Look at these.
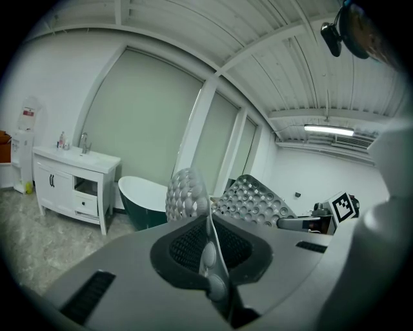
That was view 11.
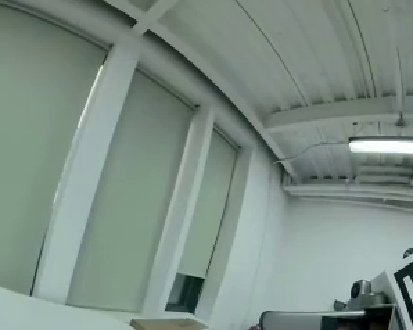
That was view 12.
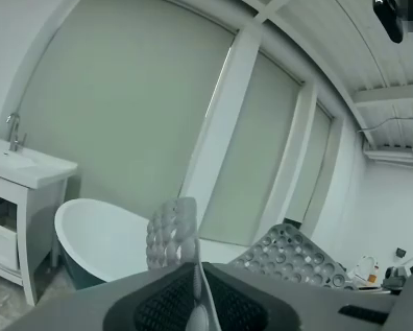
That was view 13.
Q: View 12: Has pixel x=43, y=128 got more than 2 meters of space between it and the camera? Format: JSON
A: {"result": false}
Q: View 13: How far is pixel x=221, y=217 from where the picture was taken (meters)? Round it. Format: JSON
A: {"result_m": 1.5}
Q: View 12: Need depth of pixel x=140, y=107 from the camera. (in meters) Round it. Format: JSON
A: {"result_m": 1.9}
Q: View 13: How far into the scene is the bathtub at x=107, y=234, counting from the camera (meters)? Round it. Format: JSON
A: {"result_m": 0.8}
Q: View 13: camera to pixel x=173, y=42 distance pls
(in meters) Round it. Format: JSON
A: {"result_m": 1.2}
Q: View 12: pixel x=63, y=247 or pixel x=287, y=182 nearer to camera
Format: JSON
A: {"result": "pixel x=63, y=247"}
